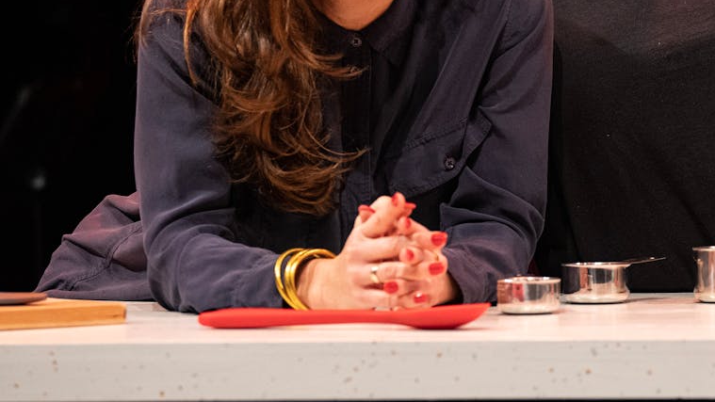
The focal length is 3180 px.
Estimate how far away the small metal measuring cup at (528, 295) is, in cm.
314.1
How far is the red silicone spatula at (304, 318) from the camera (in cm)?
300.9
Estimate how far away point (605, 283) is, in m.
3.232
